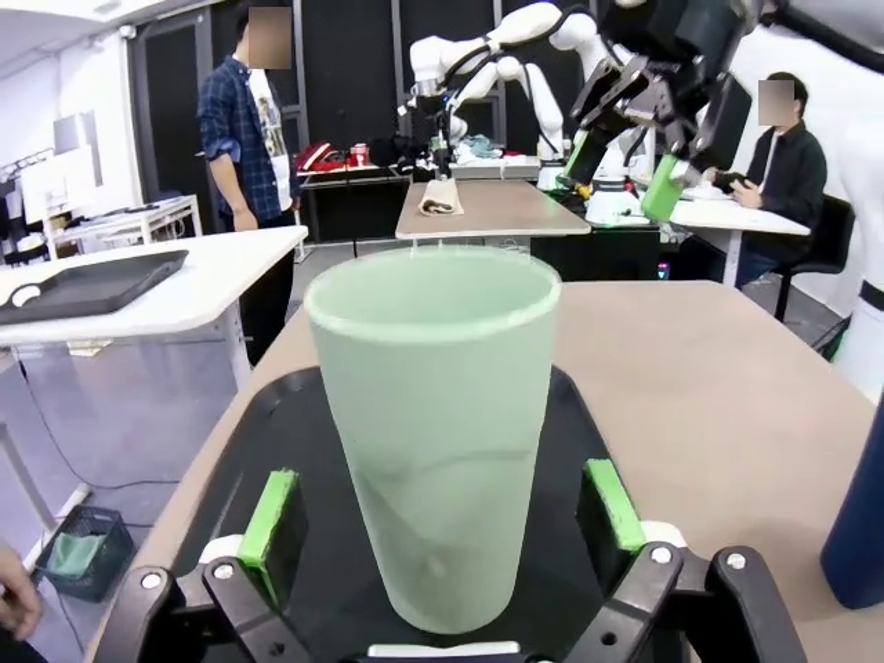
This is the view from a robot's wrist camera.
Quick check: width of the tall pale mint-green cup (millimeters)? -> 73 mm.
